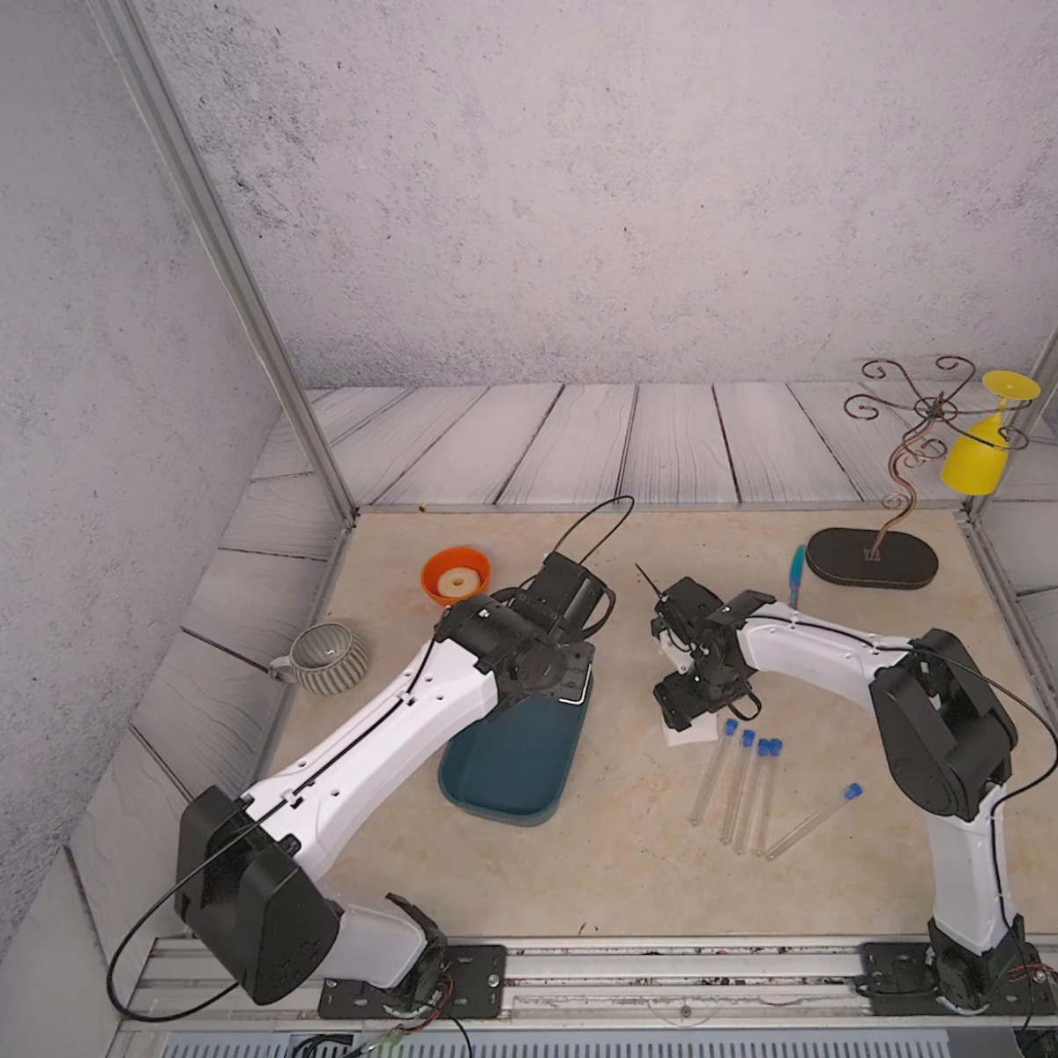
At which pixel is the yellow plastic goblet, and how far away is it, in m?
(974, 463), 0.988 m
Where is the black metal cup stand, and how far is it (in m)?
(933, 416), 0.919 m
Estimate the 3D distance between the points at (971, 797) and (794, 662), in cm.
18.3
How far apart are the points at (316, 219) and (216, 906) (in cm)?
82.4
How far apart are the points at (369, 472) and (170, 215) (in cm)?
48.6
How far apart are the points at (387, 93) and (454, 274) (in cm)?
22.2
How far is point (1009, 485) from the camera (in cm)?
118.7
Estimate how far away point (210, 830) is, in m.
0.412
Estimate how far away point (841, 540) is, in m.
1.166
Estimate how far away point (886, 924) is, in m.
0.789
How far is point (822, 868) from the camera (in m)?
0.827
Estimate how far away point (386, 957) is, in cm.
59.7
